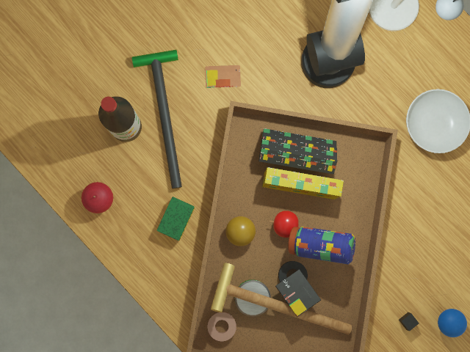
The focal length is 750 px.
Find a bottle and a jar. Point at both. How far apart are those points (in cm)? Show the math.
Bottle: pixel (120, 118), depth ≈ 160.3 cm
Jar: pixel (322, 244), depth ≈ 168.1 cm
Difference in the image plane ≈ 52.0 cm
Depth difference = 168.1 - 160.3 = 7.8 cm
Total distance = √(difference in the image plane² + depth difference²) = √(52.0² + 7.8²) = 52.6 cm
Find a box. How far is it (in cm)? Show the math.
Location: (298, 151)
Edge pixels: (261, 144), (336, 157)
Apparent size = √((336 - 261)² + (157 - 144)²) = 76 px
Physical size ≈ 17.8 cm
Distance from the camera = focal length · physical size / apparent size = 750 · 17.8 / 76 = 175.7 cm
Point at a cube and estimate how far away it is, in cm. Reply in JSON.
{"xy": [408, 321], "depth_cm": 176.9}
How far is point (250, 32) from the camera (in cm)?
185.3
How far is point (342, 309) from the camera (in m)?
1.795
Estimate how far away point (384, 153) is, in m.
1.820
